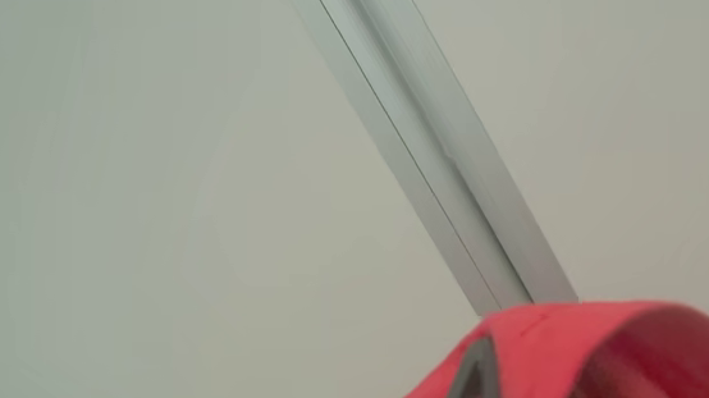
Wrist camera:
**How far into the scene is the surface at [216, 108], counting from the camera? Tell me briefly.**
Roughly 50.9 cm.

**How far does the camera sit from the surface at [79, 371]? Tell me briefly.**
66.6 cm.

**Depth estimate for the surface at [678, 274], please. Answer in a sentence.**
It's 34.3 cm away.

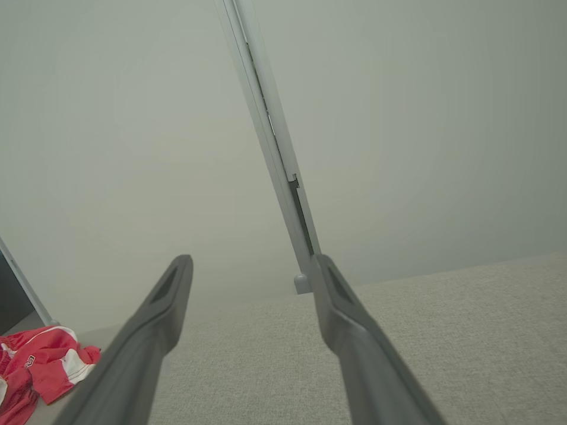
**How far into the scene is the surface at [475, 343], counting from the camera? Tell me briefly.**
Roughly 27.9 cm.

**How far does the camera sit from the surface at [99, 249]? Tell me briefly.**
83.3 cm.

**Depth estimate for the surface at [121, 316], please. Answer in a sentence.**
It's 90.5 cm away.

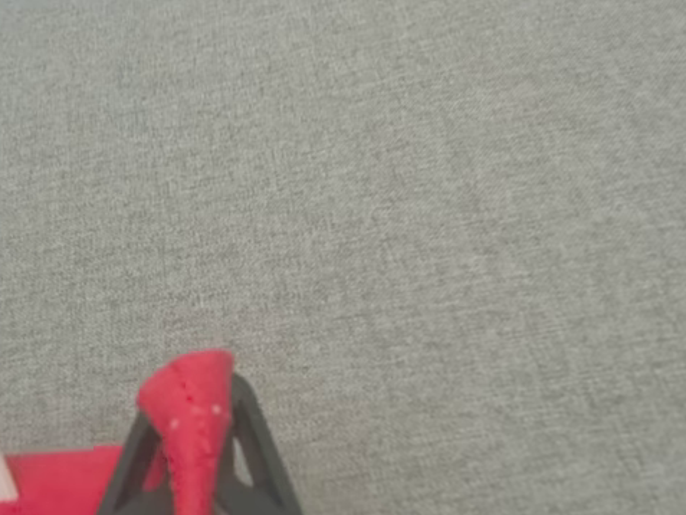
**How far into the scene is the surface at [160, 206], counting from the camera? Tell me briefly.**
Roughly 18.5 cm.

**How far does the camera sit from the surface at [534, 413]? Tell me briefly.**
14.8 cm.

**Depth estimate for the surface at [522, 442], please. Answer in a sentence.**
It's 14.4 cm away.

